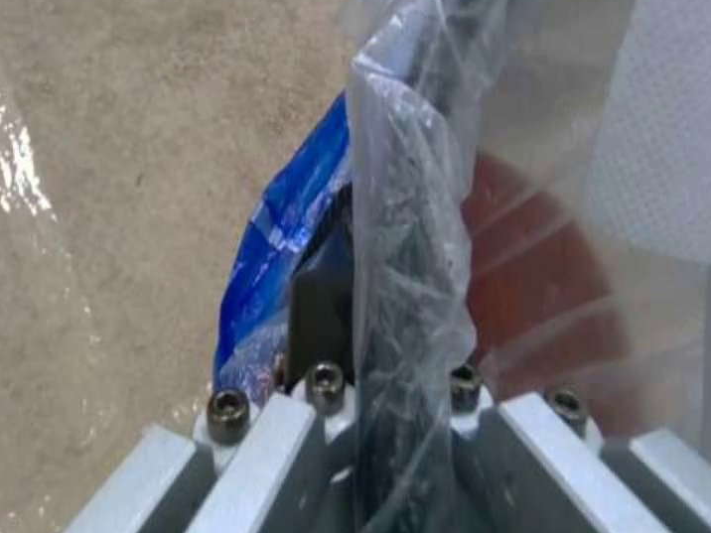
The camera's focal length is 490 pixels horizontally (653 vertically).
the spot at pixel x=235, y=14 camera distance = 25.0in.
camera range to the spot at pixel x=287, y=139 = 23.1in.
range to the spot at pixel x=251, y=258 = 5.5in.
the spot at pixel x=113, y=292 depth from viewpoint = 17.6in.
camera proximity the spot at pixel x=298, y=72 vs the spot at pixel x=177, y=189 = The spot at pixel x=177, y=189.
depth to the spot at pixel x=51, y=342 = 16.2in.
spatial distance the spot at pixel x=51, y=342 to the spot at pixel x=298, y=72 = 15.1in.
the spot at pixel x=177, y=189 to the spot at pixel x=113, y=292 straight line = 4.3in.
